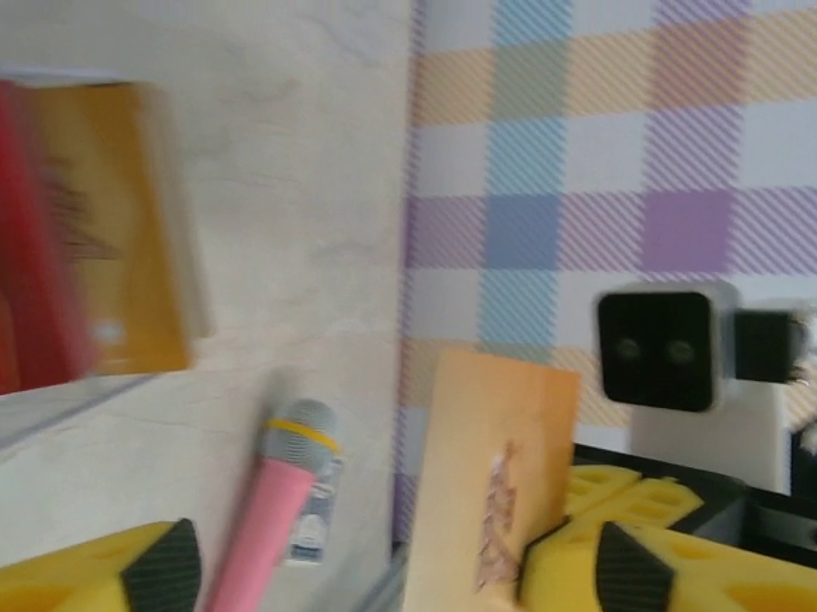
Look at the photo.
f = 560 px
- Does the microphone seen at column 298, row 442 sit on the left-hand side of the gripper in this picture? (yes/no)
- Yes
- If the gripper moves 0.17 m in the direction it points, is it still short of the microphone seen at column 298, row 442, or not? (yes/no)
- Yes
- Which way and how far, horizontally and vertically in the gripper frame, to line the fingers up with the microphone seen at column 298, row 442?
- Left by 0.061 m, then down by 0.143 m
